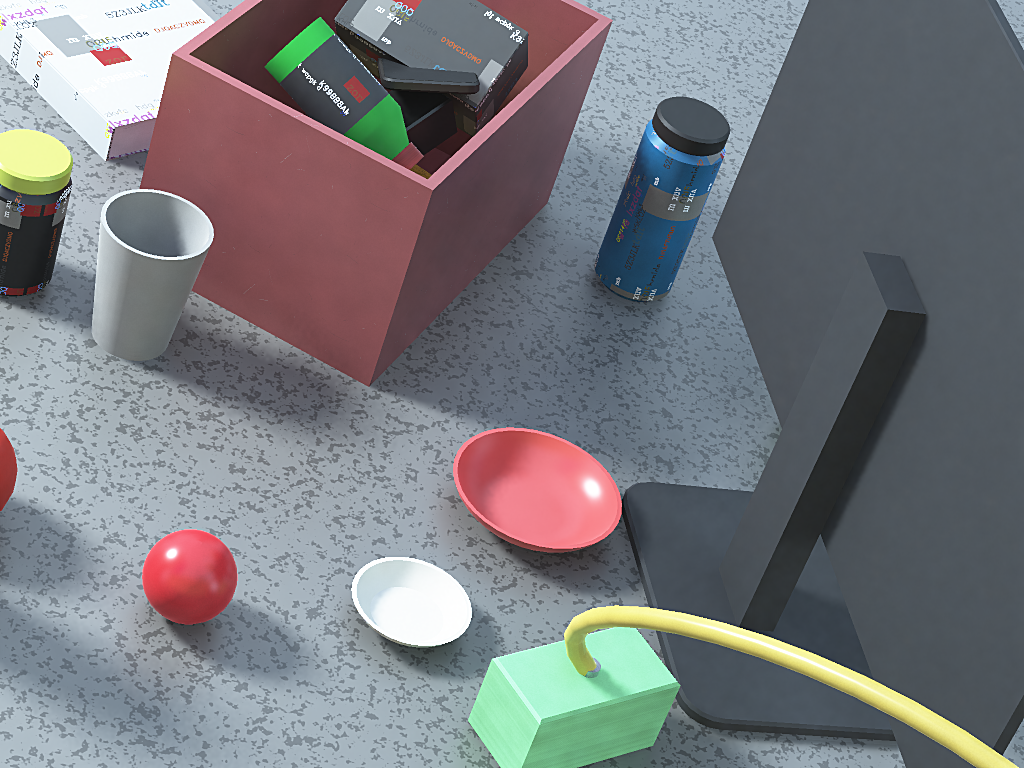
farther from camera: the box at (441, 46) or the monitor at (870, 390)?
A: the monitor
B: the box
Answer:
B
Is pixel (326, 244) less than 2.5 ft away from where the picture was taken?
A: Yes
B: No
Answer:
B
Now find how far the box at (441, 46) is from the bottle at (342, 93).
A: 1.9 ft
B: 0.4 ft
C: 1.1 ft
D: 0.7 ft
Answer:
B
How far away does the bowl at (411, 602) sit from the point where this was shot?
A: 11.4 ft
B: 2.7 ft
C: 5.5 ft
Answer:
C
What's the depth to the bottle at (342, 93)?
A: 5.9 ft
B: 0.7 ft
C: 2.9 ft
D: 1.4 ft
Answer:
A
What's the depth of pixel (178, 75) in this frame?
A: 5.8 ft
B: 3.5 ft
C: 2.1 ft
D: 1.2 ft
Answer:
A
Tell me how far into the scene pixel (507, 50) sits, measured from the camera.
A: 6.2 ft
B: 13.2 ft
C: 59.1 ft
D: 27.9 ft
Answer:
A
